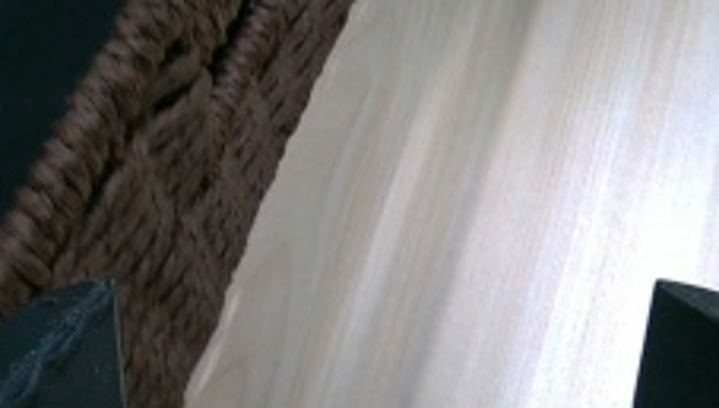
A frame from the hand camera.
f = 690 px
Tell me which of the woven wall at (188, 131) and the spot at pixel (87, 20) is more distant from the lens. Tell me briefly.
The spot at pixel (87, 20), it's more distant.
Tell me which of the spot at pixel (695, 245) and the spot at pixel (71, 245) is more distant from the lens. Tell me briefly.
The spot at pixel (695, 245), it's more distant.
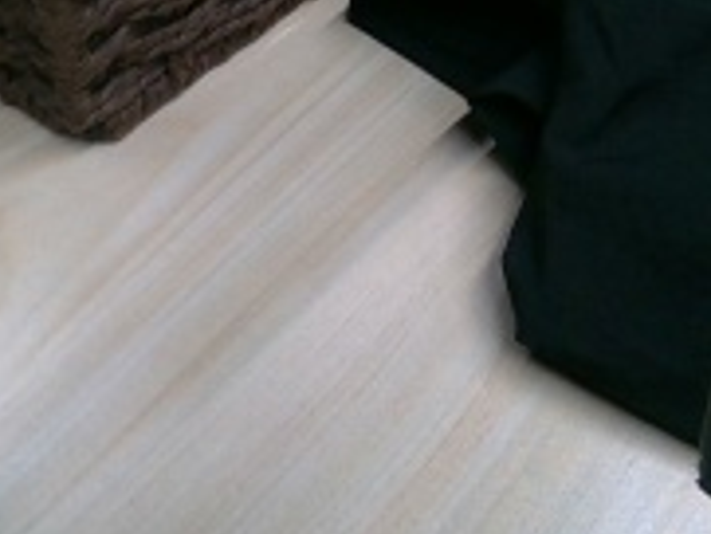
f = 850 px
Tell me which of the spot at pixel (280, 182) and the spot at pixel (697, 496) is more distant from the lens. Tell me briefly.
The spot at pixel (280, 182), it's more distant.
